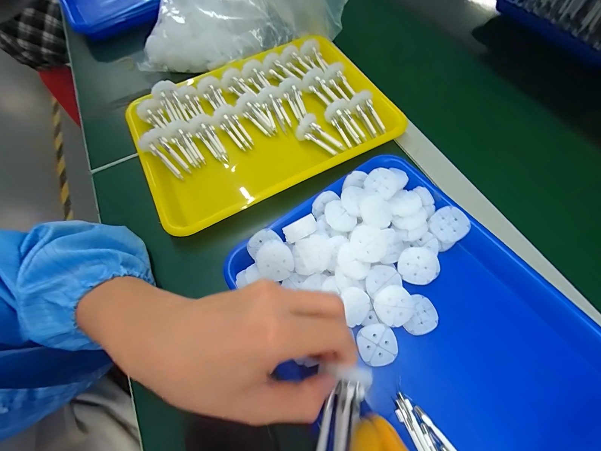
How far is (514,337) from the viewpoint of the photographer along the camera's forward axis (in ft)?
0.864

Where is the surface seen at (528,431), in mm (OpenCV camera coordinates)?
(192, 173, 227)

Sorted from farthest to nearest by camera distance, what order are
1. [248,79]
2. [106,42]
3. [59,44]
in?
[59,44]
[106,42]
[248,79]

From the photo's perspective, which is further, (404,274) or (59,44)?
(59,44)

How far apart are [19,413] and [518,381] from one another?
41.6cm

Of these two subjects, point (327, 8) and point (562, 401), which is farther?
point (327, 8)

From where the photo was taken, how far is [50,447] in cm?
28.6

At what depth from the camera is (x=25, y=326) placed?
0.220m

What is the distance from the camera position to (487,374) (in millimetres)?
260

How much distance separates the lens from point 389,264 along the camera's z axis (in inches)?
10.77

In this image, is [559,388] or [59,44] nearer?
[559,388]

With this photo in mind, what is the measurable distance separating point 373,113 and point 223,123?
20.6 cm

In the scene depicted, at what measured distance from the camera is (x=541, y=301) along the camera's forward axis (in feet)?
0.847

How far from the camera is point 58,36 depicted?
0.900 metres

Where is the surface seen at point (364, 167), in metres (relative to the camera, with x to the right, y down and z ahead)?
(0.076, -0.069, 0.322)

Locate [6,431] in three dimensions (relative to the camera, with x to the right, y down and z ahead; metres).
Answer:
(-0.216, 0.152, 0.199)

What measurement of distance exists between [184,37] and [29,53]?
3.045ft

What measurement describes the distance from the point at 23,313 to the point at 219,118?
0.951 feet

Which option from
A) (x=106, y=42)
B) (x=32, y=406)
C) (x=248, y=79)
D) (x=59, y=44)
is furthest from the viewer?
(x=59, y=44)

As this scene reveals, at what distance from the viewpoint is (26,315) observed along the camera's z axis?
0.221m

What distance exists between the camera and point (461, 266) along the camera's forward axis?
0.286 meters

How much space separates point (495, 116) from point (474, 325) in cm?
61.2

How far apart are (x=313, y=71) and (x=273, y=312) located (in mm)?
354
